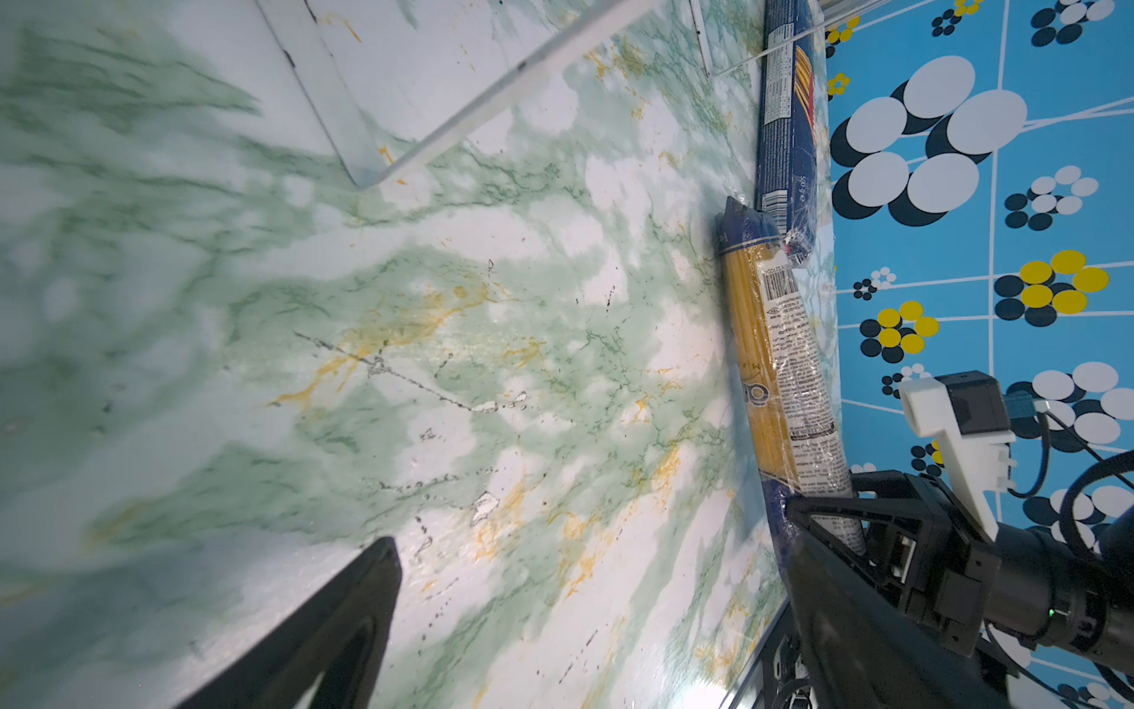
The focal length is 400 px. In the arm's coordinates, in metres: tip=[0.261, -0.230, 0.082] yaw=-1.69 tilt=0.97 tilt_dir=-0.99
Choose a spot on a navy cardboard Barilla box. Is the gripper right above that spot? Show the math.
Navy cardboard Barilla box: at (785, 158)
Where the gripper would land: (437, 494)
Offset right in the picture ≈ 0.299 m
Offset up in the picture ≈ 0.217 m
Picture right, in the arm's axes = (cos(yaw), sin(yaw)) = (cos(-1.69), sin(-1.69)) = (-0.119, -0.993)
Picture up, in the arm's axes = (-sin(yaw), cos(yaw)) = (0.993, -0.119)
Move = offset right · picture right + offset up · picture up = 0.299 · (-0.119, -0.993) + 0.217 · (0.993, -0.119) = (0.180, -0.323) m
Goal = tip + move = (0.261, -0.230) + (0.180, -0.323) = (0.441, -0.553) m
Length of the move = √(0.180² + (-0.323)²) = 0.370 m
Lined up (within 0.02 m)? 0.370 ≥ 0.02, so no
